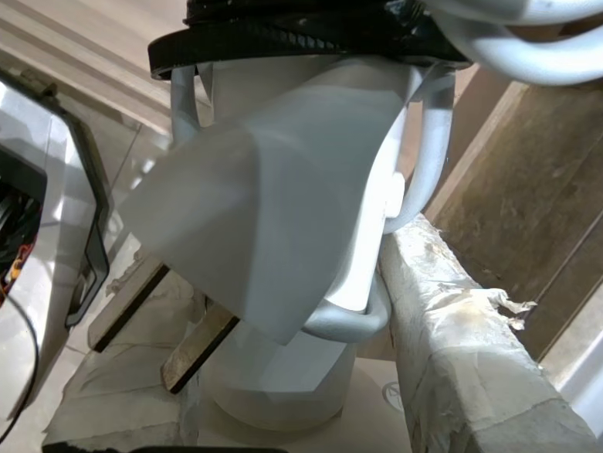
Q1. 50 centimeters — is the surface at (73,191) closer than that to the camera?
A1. No

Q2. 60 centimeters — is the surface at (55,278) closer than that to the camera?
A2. No

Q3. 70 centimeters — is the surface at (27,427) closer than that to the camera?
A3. No

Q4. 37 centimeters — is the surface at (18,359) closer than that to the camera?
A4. No

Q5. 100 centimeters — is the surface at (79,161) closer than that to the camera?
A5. Yes

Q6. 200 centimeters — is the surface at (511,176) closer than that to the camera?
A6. Yes

